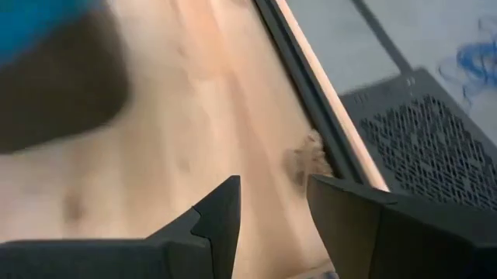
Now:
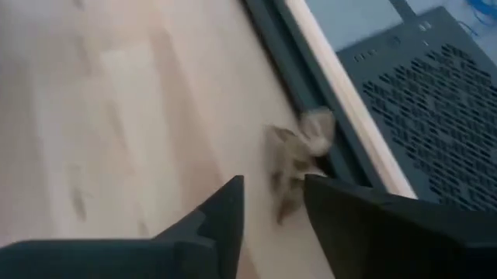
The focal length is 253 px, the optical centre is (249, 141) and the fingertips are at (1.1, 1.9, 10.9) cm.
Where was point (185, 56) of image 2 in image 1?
[245, 88]
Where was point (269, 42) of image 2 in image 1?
[298, 83]
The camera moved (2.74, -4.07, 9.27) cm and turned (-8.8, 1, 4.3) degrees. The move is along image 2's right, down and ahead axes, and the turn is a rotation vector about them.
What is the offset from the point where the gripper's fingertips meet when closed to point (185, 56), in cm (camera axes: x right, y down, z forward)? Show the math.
Same point in image 1: (245, 88)
Lens distortion: small
With the camera's turn undone = (245, 88) rotated by (8.8, -1, -4.3) degrees = (235, 46)
Parallax in x = 235 - 185 = 50 px
Pixels from centre = 235 - 249 = -14 px
Depth = (focal length * move right - pixels from centre * move ahead) / parallax = (253 * 2.74 - (-14) * 9.27) / 50 = (693.22 - (-129.78)) / 50 = 823 / 50 = 16.5 cm
Right of the camera = (x - centre x) * depth / focal length = (185 - 249) * 16.5 / 253 = -4.2 cm
Down from the camera = (y - centre y) * depth / focal length = (56 - 141) * 16.5 / 253 = -5.5 cm
From the fingertips = (right, down, depth) - fingertips = (-4.2, -5.5, 16.5) - (1.1, 1.9, 10.9) = (-5.3, -7.4, 5.6) cm
Between the fingers? no
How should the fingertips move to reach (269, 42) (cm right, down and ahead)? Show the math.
Same point in image 1: (298, 83)
Lens distortion: small
With the camera's turn undone = (298, 83) rotated by (8.8, -1, -4.3) degrees = (290, 37)
Parallax in x = 290 - 269 = 21 px
Pixels from centre = 290 - 249 = 41 px
Depth = (focal length * move right - pixels from centre * move ahead) / parallax = (253 * 2.74 - 41 * 9.27) / 21 = (693.22 - 380.07) / 21 = 313.15 / 21 = 14.9 cm
Right of the camera = (x - centre x) * depth / focal length = (269 - 249) * 14.9 / 253 = 1.2 cm
Down from the camera = (y - centre y) * depth / focal length = (42 - 141) * 14.9 / 253 = -5.8 cm
From the fingertips = (right, down, depth) - fingertips = (1.2, -5.8, 14.9) - (1.1, 1.9, 10.9) = (0.1, -7.7, 4.0) cm
Between the fingers? no
